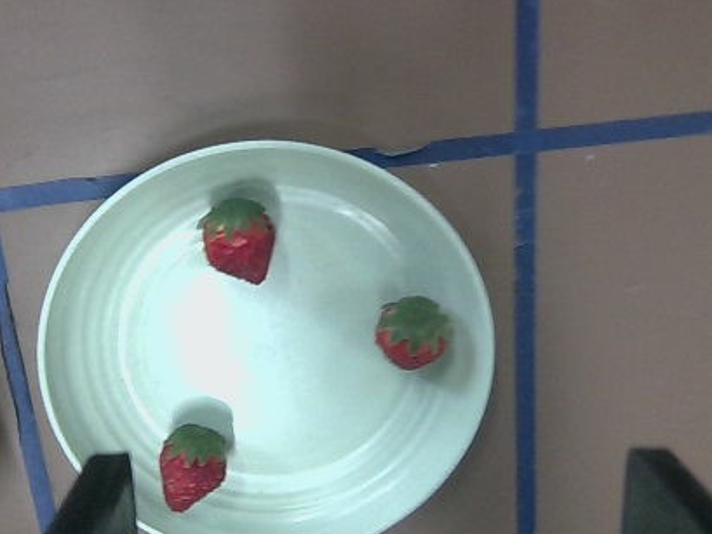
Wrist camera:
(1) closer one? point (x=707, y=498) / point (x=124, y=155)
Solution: point (x=707, y=498)
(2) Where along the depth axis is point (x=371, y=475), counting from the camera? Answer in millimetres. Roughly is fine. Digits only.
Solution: 391
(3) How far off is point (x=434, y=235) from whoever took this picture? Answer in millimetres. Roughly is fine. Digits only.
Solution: 349
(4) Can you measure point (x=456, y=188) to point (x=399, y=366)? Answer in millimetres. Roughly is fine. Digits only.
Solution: 82
